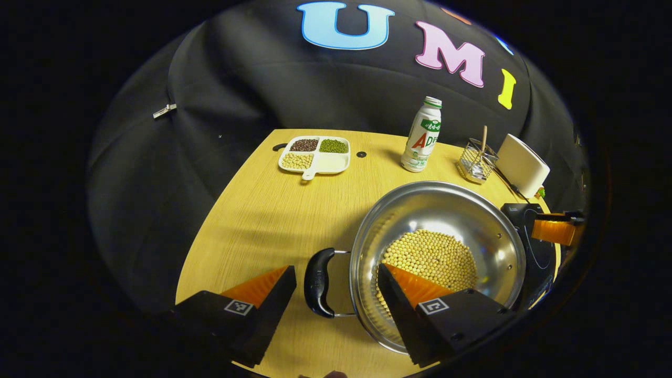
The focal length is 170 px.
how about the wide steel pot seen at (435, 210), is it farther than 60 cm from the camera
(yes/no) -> No.
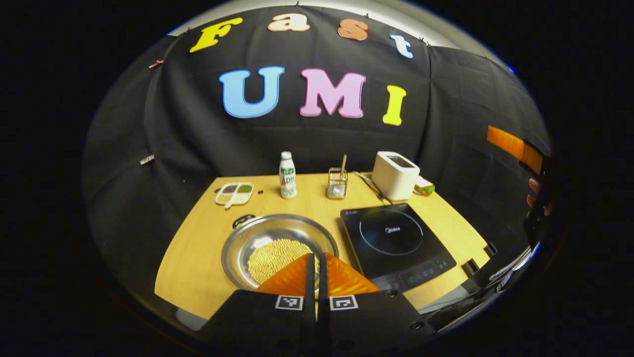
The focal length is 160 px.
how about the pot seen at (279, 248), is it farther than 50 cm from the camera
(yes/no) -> No.
